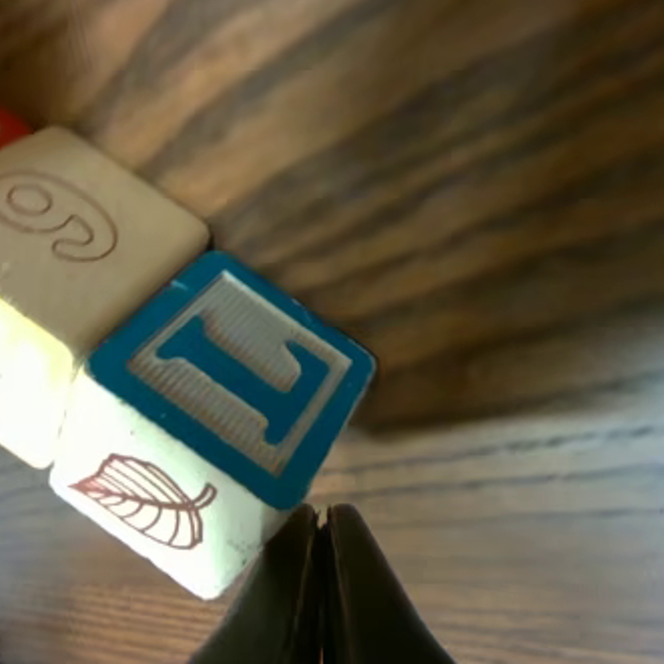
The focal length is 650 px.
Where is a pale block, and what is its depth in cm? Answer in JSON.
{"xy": [217, 390], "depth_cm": 8.1}
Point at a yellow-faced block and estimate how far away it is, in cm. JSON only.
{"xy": [31, 249], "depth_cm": 8.1}
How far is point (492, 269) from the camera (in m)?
0.08
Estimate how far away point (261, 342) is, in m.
0.09
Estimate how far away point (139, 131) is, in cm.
9.1
